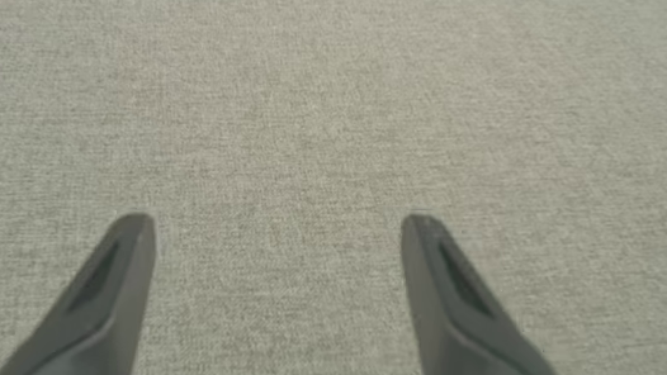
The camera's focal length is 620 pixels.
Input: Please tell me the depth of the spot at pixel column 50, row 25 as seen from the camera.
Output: Maybe 25.1 cm.
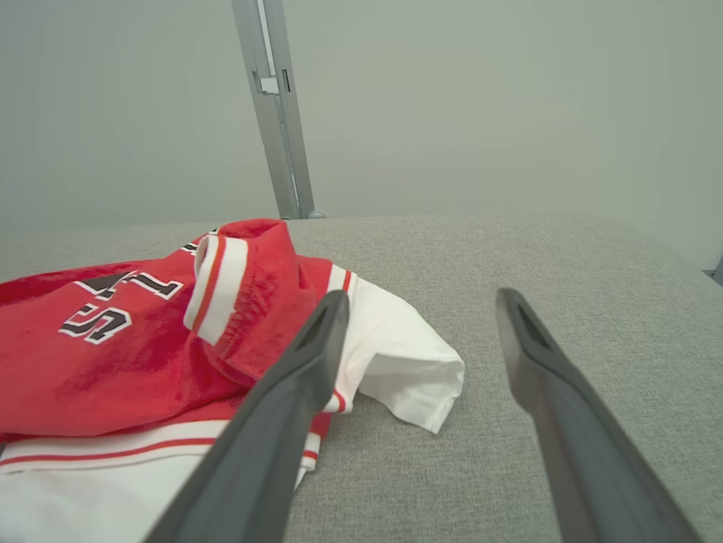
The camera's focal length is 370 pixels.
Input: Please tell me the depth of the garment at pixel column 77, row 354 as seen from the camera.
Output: Maybe 20.8 cm.
